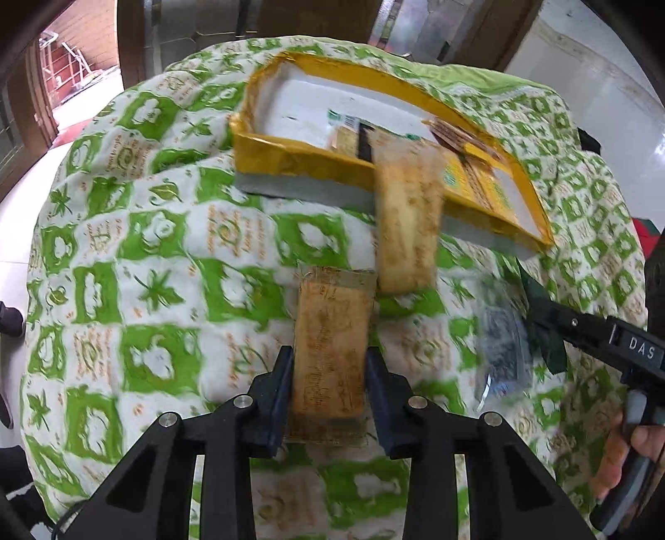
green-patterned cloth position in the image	(137,249)
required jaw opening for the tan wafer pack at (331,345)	3.1 centimeters
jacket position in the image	No jacket in this image
